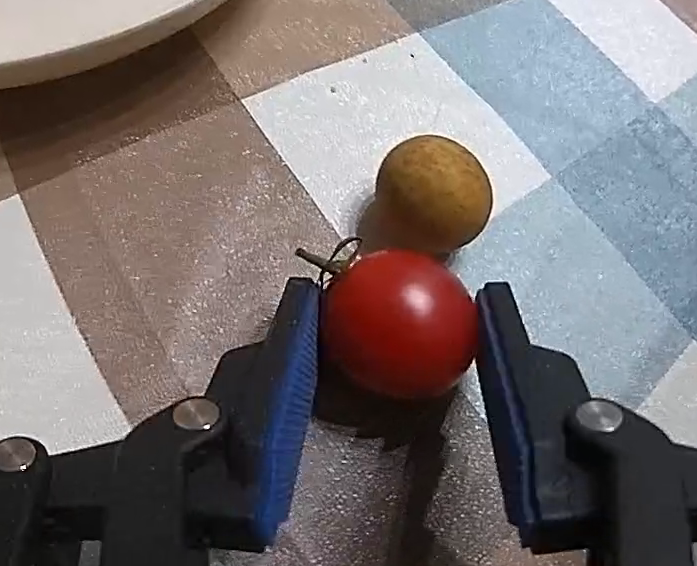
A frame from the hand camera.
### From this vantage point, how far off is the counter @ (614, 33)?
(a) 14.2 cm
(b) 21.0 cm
(b) 21.0 cm

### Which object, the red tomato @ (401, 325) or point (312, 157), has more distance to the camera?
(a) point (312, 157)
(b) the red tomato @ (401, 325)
(a) point (312, 157)

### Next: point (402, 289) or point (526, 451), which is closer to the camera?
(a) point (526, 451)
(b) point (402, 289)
(a) point (526, 451)

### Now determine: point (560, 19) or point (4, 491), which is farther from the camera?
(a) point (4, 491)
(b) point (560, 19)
(b) point (560, 19)

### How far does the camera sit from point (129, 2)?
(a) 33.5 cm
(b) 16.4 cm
(b) 16.4 cm

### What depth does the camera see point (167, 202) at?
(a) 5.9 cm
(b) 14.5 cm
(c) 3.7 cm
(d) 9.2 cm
(b) 14.5 cm

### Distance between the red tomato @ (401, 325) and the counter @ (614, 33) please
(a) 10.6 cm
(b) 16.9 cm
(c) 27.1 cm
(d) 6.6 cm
(b) 16.9 cm

